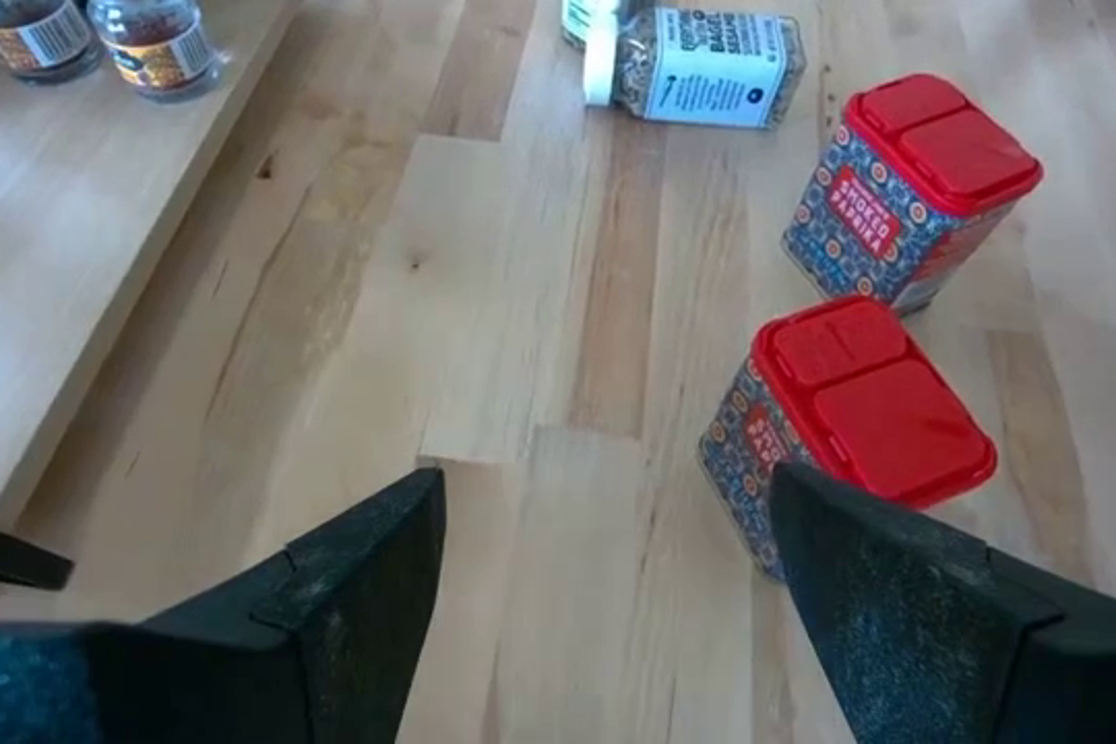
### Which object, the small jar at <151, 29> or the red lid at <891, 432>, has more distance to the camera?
the small jar

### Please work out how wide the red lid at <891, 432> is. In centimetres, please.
6.4 centimetres

